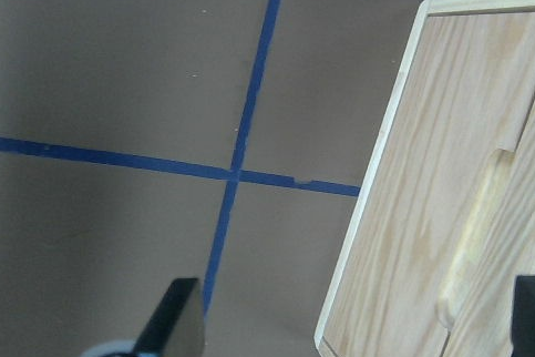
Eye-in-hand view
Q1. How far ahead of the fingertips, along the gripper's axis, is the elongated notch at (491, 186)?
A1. 180 millimetres

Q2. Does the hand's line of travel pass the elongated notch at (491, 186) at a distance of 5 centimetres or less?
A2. No

